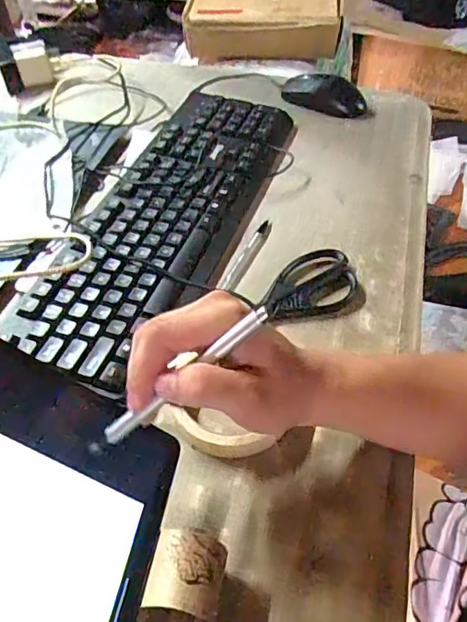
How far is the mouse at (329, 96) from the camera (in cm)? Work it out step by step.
Opposite edges: (284, 83), (368, 109)
Real span ≈ 11.6 cm
Span in pixels = √((368 - 284)² + (109 - 83)²) = 88 px
Focal length ≈ 510 px
Depth = focal length × real span / span in pixels = 510 × 11.6 / 88 = 67.2 cm
